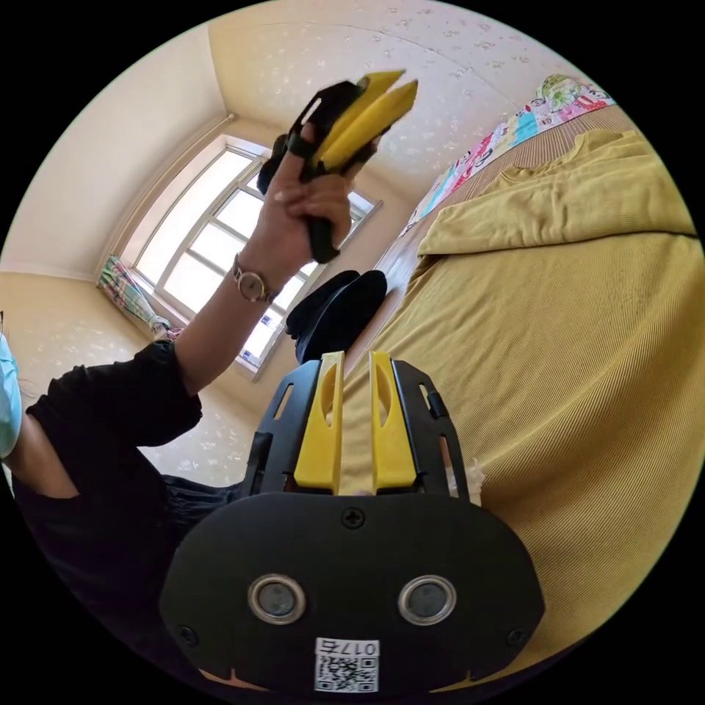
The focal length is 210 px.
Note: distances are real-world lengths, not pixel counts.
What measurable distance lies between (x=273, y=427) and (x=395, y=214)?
72.44 inches

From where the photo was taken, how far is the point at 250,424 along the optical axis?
1.332 metres

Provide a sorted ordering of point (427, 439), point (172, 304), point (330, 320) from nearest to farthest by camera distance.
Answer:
point (427, 439) < point (330, 320) < point (172, 304)

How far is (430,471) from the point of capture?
60mm

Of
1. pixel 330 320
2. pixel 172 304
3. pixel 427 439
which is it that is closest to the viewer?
pixel 427 439

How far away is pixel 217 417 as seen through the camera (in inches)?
45.05

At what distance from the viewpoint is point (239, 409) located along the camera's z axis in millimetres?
1377

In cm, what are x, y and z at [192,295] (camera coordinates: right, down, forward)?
(-139.0, -55.7, 140.3)

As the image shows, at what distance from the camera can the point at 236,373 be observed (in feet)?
4.686

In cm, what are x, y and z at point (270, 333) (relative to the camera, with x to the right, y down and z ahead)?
(-63.7, -21.0, 150.2)

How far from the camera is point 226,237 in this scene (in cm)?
140.7

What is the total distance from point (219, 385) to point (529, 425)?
176.1cm

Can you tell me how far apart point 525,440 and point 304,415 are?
0.123 metres

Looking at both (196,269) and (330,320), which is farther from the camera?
(196,269)

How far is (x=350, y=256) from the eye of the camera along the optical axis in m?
1.469

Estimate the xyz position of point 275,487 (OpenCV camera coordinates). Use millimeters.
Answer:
(-25, 41, 56)

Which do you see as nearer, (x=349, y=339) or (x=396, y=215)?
(x=349, y=339)

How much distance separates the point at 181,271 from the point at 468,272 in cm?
213.0

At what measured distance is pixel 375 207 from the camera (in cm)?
138.5

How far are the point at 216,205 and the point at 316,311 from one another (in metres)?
1.808

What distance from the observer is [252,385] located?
146.3cm

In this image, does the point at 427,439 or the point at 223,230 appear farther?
the point at 223,230

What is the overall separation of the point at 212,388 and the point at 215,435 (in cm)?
50.1
